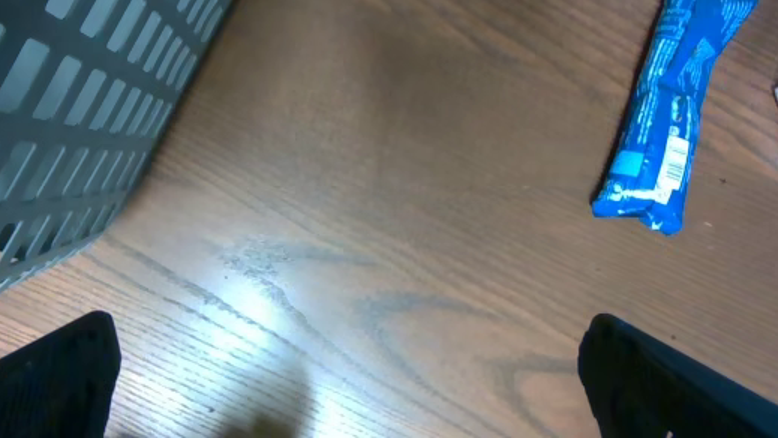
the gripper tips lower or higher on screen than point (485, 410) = higher
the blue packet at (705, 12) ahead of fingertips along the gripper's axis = 30.2 centimetres
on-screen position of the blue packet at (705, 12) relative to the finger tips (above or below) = above
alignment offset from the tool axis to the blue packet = 26.6 centimetres right / 1.9 centimetres up
